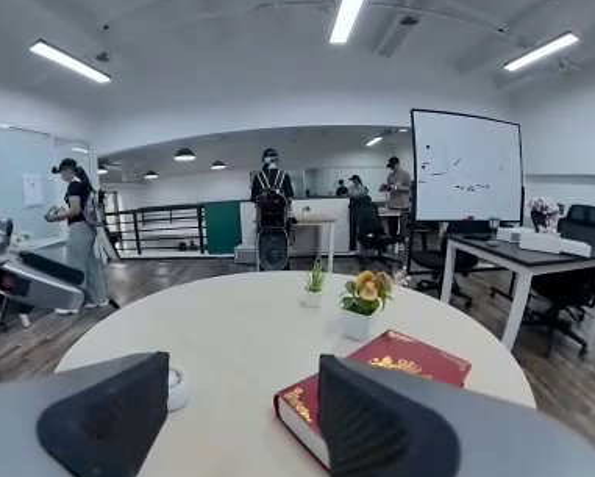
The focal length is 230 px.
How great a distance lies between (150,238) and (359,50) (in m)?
5.199

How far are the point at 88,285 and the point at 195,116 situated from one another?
2.989 m

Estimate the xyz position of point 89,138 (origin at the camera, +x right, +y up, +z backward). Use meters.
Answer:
(-3.768, 1.938, -3.148)

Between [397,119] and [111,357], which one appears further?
[397,119]

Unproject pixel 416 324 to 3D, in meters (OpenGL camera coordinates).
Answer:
(0.307, -0.213, -0.572)

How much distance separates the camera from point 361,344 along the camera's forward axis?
49.2cm

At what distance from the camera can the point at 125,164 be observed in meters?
4.546

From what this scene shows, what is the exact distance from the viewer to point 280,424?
286 millimetres

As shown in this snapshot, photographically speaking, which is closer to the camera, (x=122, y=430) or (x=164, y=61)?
(x=122, y=430)

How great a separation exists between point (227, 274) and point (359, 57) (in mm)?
4119

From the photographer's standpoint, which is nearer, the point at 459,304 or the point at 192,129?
the point at 459,304

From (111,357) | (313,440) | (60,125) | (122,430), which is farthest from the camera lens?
(60,125)

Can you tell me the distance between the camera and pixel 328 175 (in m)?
5.600

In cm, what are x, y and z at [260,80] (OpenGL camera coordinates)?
(-50.6, 252.1, -333.9)

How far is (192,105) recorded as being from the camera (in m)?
3.302

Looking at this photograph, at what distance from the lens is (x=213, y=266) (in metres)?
3.570

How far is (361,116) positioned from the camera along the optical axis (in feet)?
11.989

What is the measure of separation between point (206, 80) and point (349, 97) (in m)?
2.318

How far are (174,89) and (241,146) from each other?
1950 millimetres

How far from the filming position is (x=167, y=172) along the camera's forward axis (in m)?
4.790

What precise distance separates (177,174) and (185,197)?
578 millimetres

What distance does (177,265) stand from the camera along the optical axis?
368.1 centimetres

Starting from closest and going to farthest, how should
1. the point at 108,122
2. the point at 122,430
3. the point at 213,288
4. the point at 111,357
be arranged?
the point at 122,430, the point at 111,357, the point at 213,288, the point at 108,122
